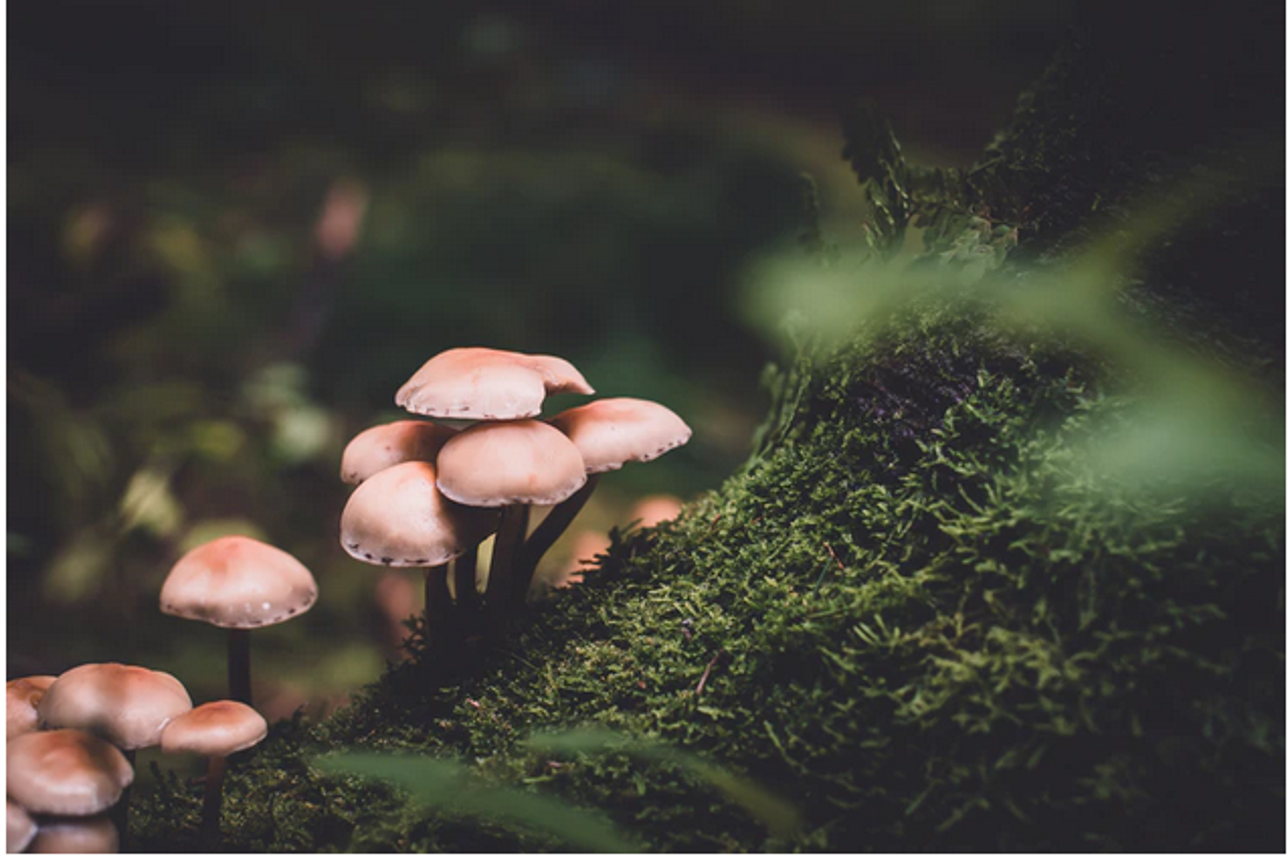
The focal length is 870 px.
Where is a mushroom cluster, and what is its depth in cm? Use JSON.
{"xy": [486, 478], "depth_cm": 16.5}
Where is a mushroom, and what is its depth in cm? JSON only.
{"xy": [510, 488], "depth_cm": 16.4}
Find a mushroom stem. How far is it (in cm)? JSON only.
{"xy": [504, 567], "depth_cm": 19.7}
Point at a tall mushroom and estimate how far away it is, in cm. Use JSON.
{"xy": [486, 401], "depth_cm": 16.9}
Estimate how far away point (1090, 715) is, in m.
0.131
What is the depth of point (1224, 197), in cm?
15.3
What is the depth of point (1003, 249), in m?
0.171
